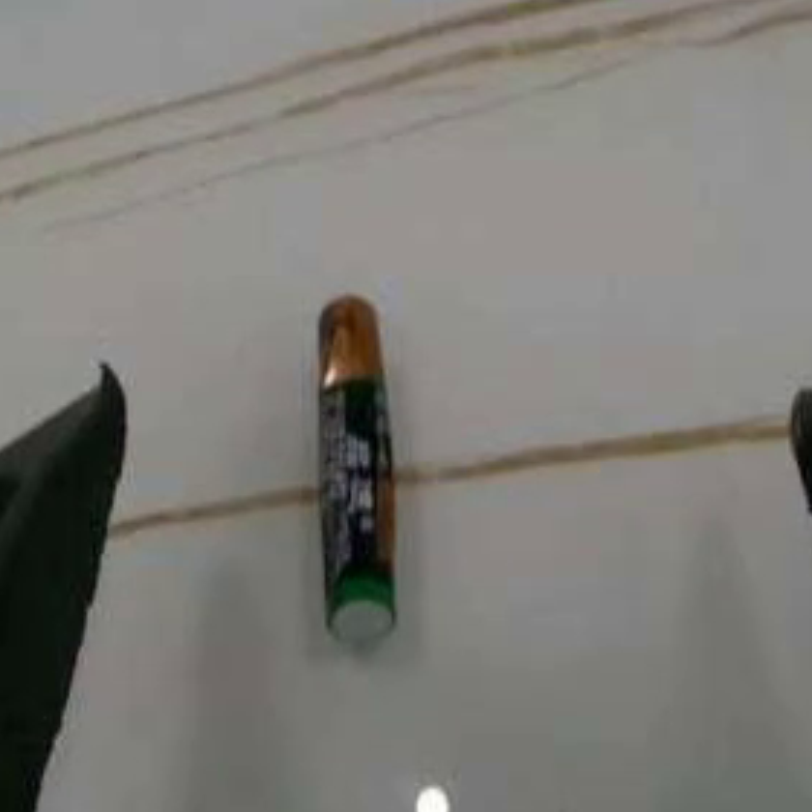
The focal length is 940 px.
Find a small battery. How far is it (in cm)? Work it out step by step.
Pixel: (352, 471)
Endpoints: (317, 472), (392, 472)
Span in pixels = 392 − 317 = 75 px
Real span ≈ 1.1 cm
Depth = focal length × real span ÷ span in pixels = 940 × 1.1 ÷ 75 = 13.8 cm
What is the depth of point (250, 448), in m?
0.153
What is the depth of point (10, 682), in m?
0.091
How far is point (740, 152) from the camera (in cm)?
17.0
